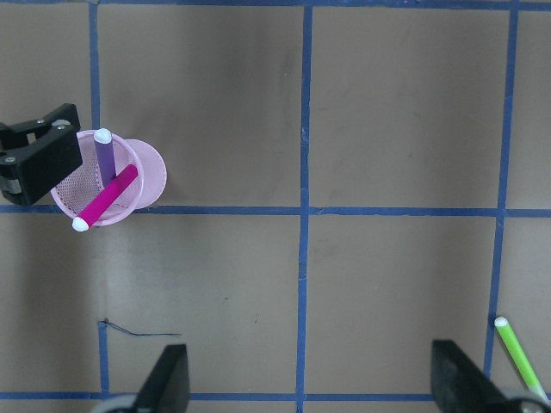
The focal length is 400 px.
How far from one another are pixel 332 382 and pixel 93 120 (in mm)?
434

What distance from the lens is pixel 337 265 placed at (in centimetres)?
49.1

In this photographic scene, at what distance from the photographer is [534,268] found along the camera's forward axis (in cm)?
49.4

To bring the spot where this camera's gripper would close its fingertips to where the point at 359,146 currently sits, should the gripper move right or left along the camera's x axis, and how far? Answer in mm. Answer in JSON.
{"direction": "right", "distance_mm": 85}

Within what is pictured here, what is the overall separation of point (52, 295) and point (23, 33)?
0.310 metres

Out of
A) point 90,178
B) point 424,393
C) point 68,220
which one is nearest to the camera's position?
point 90,178

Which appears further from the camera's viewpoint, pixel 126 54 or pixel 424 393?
pixel 424 393

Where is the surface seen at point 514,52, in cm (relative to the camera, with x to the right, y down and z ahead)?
(27.6, -17.9, 46.4)

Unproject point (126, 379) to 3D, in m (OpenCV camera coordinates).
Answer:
(-0.190, 0.219, 0.504)

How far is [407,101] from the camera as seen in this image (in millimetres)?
469

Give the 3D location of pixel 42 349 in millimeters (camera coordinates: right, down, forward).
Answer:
(-293, 179, 498)

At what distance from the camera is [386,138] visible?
1.554ft

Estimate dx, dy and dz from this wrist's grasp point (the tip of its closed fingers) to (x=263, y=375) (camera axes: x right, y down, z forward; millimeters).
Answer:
(-29, 156, 345)

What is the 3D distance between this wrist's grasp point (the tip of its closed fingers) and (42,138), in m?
0.231

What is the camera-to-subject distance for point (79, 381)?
50.3cm

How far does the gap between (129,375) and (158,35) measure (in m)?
0.414

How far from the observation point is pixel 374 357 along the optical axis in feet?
1.656

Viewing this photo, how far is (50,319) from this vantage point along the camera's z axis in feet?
1.619

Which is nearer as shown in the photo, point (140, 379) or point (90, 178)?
point (90, 178)

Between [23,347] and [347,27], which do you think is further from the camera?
[23,347]

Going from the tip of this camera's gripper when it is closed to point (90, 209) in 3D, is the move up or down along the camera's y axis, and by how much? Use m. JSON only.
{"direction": "up", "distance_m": 0.055}

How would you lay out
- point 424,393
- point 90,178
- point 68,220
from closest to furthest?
point 90,178, point 68,220, point 424,393

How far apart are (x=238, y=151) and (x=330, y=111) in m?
0.117

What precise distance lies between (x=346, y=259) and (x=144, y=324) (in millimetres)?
263

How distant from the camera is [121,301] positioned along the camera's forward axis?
492mm

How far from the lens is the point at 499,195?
48.3 centimetres

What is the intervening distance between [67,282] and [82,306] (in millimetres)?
35
